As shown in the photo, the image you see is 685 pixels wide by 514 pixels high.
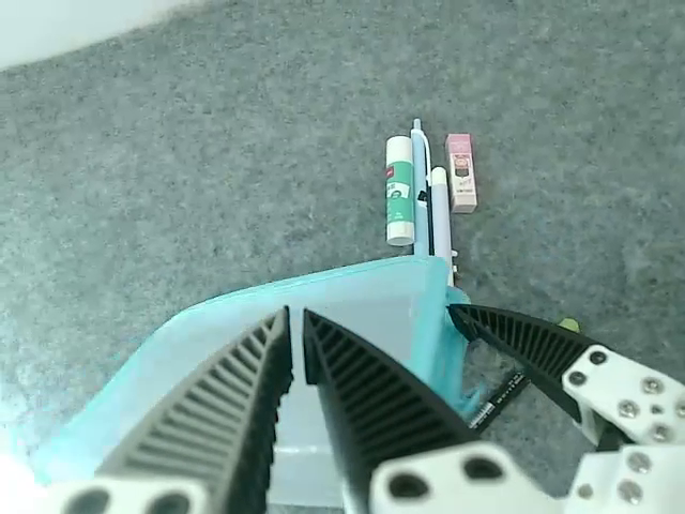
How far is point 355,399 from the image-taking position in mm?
93

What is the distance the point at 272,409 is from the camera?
104 millimetres

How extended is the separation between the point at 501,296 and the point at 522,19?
24.1 centimetres

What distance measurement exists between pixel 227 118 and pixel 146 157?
0.072 meters

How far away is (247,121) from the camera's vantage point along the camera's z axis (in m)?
0.393

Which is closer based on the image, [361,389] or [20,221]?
[361,389]

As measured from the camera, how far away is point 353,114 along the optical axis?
39.1 cm

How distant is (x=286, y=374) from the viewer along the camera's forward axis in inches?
4.74

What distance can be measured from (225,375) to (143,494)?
0.108 ft

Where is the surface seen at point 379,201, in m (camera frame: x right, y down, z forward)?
(0.028, -0.045, 0.371)

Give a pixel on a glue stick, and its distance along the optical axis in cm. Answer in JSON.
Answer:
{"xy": [399, 187], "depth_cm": 36.2}

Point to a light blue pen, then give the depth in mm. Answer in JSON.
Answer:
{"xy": [419, 177], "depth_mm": 366}

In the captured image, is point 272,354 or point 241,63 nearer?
point 272,354

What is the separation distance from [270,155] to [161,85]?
11.6 centimetres

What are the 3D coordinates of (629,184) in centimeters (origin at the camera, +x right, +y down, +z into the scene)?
(21.5, -5.7, 36.4)

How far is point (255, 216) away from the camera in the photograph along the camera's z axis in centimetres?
36.7

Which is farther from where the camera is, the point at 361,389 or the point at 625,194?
the point at 625,194

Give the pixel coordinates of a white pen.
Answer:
[439, 209]

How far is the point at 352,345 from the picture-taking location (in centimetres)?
11.1

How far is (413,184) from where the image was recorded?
0.366 metres

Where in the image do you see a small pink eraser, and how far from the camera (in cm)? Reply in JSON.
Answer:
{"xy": [461, 185], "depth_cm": 35.8}
